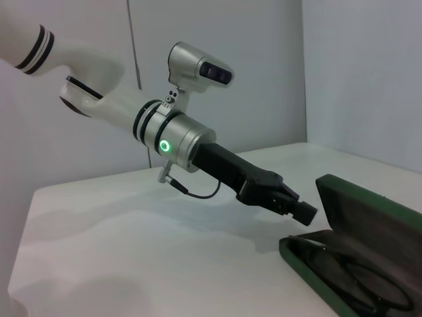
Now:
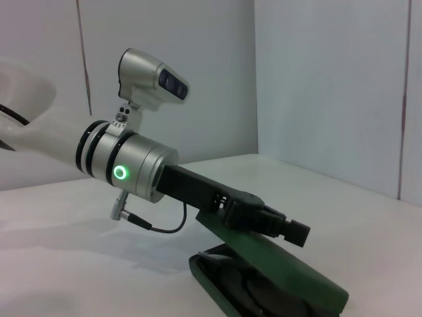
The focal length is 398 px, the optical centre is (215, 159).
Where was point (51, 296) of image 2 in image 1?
[115, 279]
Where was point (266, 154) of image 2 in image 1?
[315, 142]
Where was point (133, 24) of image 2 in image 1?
[181, 16]
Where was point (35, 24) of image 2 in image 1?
[88, 20]
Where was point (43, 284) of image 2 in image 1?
[107, 268]
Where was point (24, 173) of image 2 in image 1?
[81, 164]
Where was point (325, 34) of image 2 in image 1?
[379, 16]
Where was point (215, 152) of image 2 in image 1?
[263, 141]
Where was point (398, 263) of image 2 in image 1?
out of view
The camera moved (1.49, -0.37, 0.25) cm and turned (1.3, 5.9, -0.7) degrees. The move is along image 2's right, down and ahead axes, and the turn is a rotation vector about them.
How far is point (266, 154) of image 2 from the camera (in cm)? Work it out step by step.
Same point in image 1: (315, 142)
Lens distortion: small
Without the rotation = (315, 142) rotated by (-1.3, -5.9, 0.7) degrees = (272, 152)
Disparity in x = 272 - 266 = 6 px, too small to triangulate
Depth ≈ 98.6 cm
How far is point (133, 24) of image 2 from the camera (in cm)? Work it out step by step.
Same point in image 1: (181, 16)
Lens distortion: small
Without the rotation = (181, 16) rotated by (-1.3, -5.9, 0.7) degrees = (141, 24)
Disparity in x = 141 - 133 = 8 px, too small to triangulate
Depth ≈ 82.2 cm
